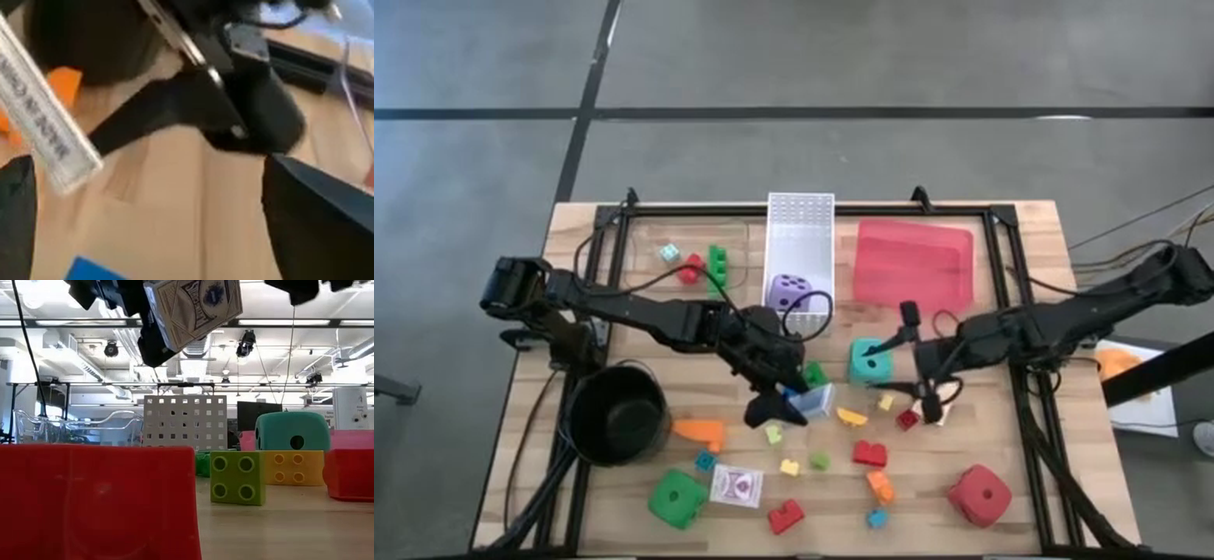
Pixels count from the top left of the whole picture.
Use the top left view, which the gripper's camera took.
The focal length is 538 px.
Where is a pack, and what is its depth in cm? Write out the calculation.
Position in the image: (28, 107)
Edge pixels: (7, 116), (50, 86)
Size in pixels = √((50 - 7)² + (116 - 86)²) = 52 px
Actual size ≈ 1.8 cm
Depth = focal length × actual size / size in pixels = 538 × 1.8 / 52 = 18.6 cm
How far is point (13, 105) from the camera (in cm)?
17.9
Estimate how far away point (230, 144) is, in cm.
27.1
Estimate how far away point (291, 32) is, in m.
0.777
